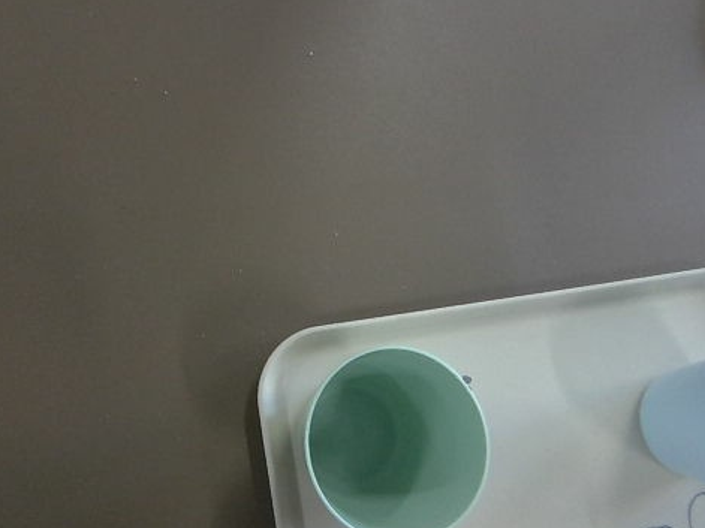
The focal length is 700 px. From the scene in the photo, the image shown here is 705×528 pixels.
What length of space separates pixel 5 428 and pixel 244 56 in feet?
0.755

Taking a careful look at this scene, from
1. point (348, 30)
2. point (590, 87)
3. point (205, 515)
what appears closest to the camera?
point (205, 515)

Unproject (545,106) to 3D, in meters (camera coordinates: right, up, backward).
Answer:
(0.119, 0.097, -0.431)

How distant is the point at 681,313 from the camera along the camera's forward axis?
42.2cm

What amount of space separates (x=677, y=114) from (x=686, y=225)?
0.074 m

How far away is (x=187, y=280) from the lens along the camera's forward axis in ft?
1.172

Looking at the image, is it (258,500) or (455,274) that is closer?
(258,500)

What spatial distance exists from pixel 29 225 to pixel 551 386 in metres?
0.290

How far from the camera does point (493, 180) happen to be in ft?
1.352

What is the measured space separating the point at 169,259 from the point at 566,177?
0.784ft

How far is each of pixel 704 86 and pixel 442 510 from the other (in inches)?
13.33

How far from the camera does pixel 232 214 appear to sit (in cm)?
37.0

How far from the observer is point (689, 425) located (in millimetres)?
354

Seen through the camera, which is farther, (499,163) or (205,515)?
(499,163)

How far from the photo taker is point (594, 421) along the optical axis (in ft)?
1.296

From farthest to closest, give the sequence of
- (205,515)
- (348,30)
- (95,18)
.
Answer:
(348,30) > (95,18) > (205,515)

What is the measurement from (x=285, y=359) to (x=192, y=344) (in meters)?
0.048

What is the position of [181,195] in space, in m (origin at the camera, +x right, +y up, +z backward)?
(-0.091, 0.037, -0.365)

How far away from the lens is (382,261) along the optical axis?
0.386 metres

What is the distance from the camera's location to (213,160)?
14.70 inches

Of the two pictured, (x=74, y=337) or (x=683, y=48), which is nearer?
(x=74, y=337)

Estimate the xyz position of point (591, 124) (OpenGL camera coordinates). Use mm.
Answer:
(149, 87, -436)

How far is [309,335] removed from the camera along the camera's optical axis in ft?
1.174
